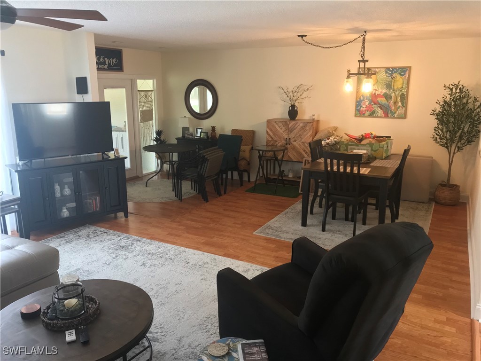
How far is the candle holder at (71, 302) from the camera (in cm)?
227.3
